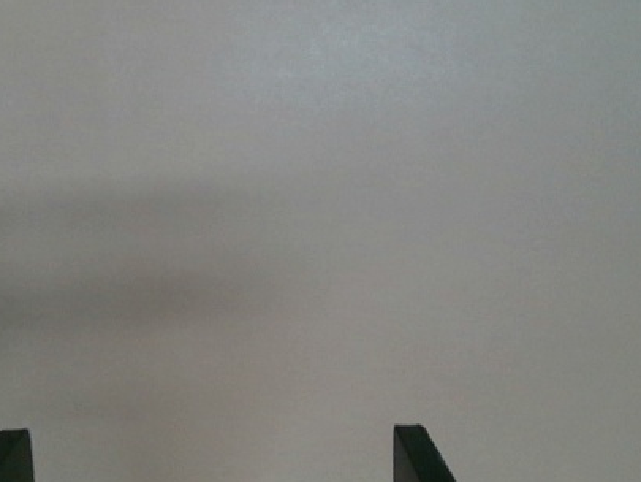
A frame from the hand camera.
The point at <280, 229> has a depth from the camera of 59.6 centimeters.
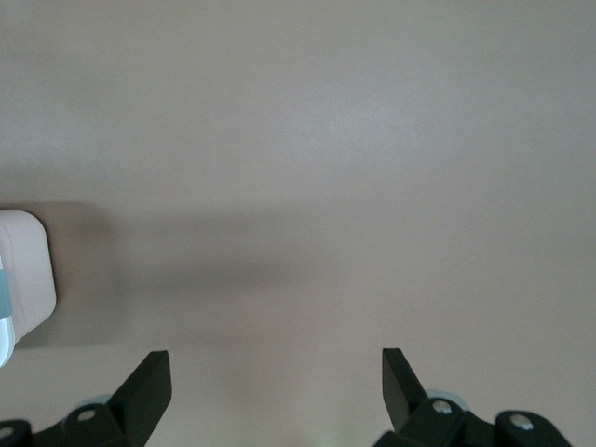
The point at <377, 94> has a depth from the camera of 55.8 centimeters.
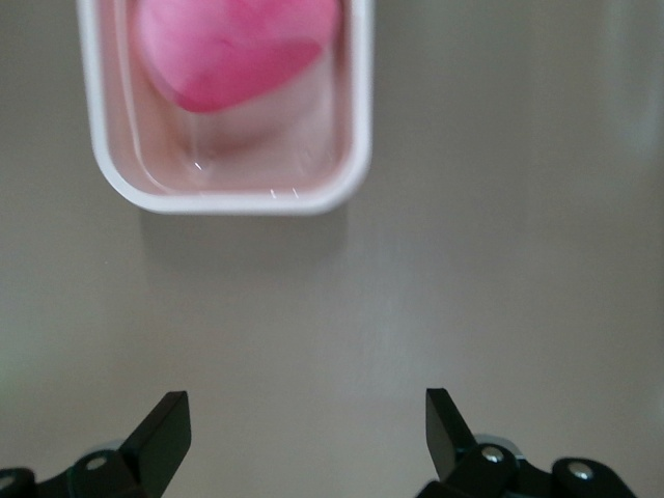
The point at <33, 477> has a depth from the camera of 10.4 centimeters.
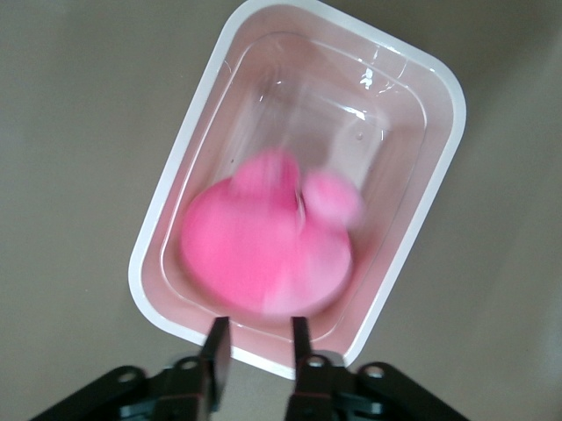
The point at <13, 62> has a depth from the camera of 41.9 centimeters.
